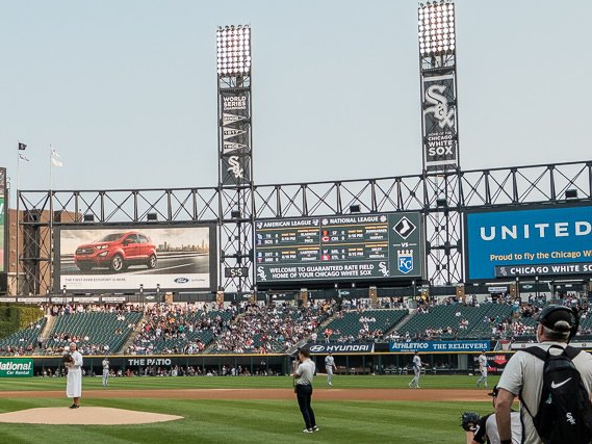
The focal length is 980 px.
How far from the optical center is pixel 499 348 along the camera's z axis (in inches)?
2427

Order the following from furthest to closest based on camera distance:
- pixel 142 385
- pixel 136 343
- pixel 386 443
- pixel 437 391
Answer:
pixel 136 343
pixel 142 385
pixel 437 391
pixel 386 443

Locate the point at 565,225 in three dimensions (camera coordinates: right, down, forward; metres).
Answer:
(18.07, 0.30, 69.43)

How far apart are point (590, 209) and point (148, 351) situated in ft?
104

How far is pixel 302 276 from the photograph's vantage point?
244ft

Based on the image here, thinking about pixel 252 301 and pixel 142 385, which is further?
pixel 252 301

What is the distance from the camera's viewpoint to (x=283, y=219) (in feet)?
247

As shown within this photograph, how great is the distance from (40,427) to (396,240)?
54387 mm

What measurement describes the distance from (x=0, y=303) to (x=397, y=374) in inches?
1327

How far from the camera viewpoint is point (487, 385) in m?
42.2

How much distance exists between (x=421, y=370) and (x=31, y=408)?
4010 centimetres

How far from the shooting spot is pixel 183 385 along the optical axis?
4915cm

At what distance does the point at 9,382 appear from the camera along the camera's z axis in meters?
51.9

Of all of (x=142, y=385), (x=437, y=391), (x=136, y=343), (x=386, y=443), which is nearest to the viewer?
(x=386, y=443)

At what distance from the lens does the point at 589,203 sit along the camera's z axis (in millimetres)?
69163

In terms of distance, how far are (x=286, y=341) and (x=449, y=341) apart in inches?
442

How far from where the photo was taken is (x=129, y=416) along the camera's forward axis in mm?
24079

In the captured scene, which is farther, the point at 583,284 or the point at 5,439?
the point at 583,284

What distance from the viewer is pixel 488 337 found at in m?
63.7

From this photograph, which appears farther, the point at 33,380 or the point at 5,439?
the point at 33,380

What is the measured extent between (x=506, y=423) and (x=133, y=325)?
70299 millimetres

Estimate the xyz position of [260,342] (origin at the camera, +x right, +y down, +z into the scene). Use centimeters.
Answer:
(-252, 839, 6801)

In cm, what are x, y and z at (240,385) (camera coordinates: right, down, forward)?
(-274, 802, 4791)
